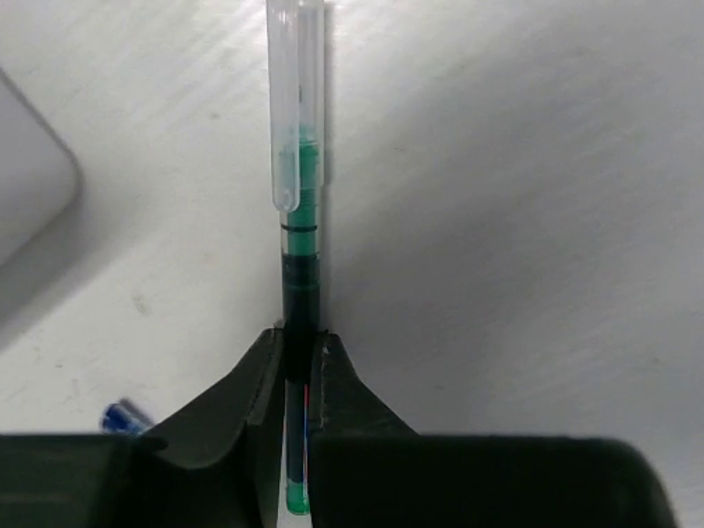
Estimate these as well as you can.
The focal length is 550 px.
Measured from the camera, the spot at pixel (x=310, y=220) is 13 centimeters away.
Straight-line distance, the spot at pixel (x=220, y=132) to the spot at pixel (x=99, y=404): 10 centimeters.
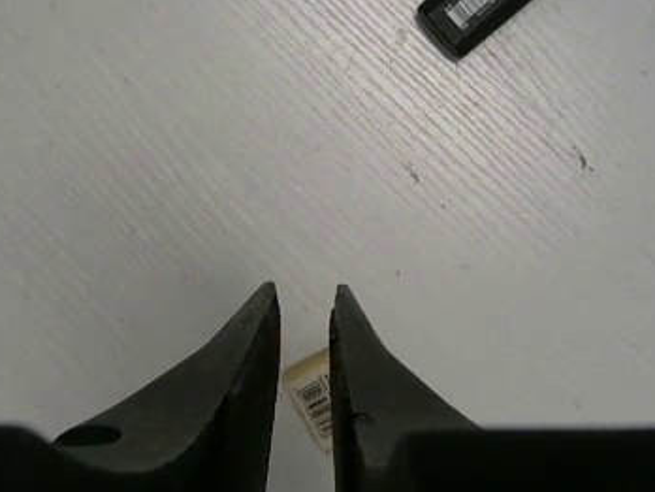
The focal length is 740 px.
Measured from the camera, the tiny beige cube near (x=313, y=389) is 26 centimeters away.
Straight-line distance, the spot at pixel (x=270, y=155) to the tiny beige cube near (x=313, y=389): 8 centimeters.
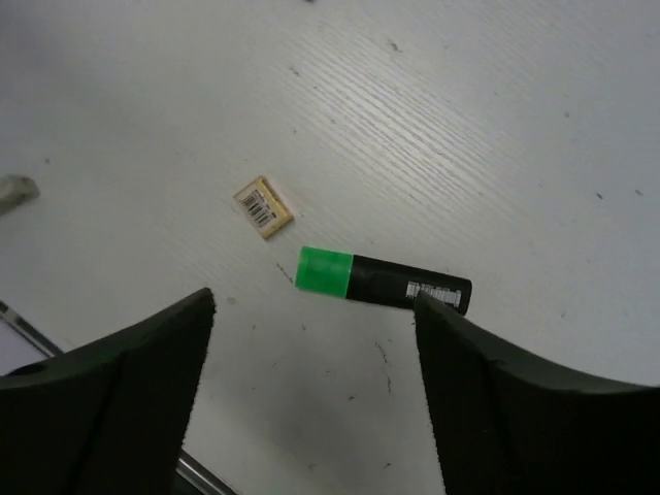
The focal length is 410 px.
Measured from the camera, the beige cube near (x=263, y=207) is 24 centimeters away.
Straight-line distance, the table near (x=496, y=125) to the green highlighter near (x=382, y=282): 12 centimeters.
